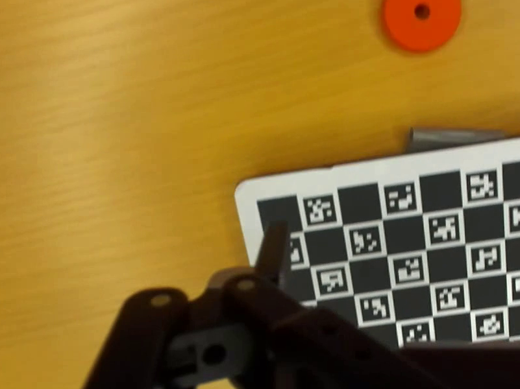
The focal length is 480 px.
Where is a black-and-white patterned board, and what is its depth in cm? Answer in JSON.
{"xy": [419, 225], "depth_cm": 23.8}
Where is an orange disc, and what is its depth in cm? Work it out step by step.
Pixel: (421, 2)
Edges: (382, 11), (461, 11)
Size in pixels = 461 − 382 = 79 px
Real size ≈ 3.6 cm
Distance from the camera = focal length × real size / size in pixels = 480 × 3.6 / 79 = 21.9 cm
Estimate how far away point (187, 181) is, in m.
0.251
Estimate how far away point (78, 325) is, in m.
0.272
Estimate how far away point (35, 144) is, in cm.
24.6
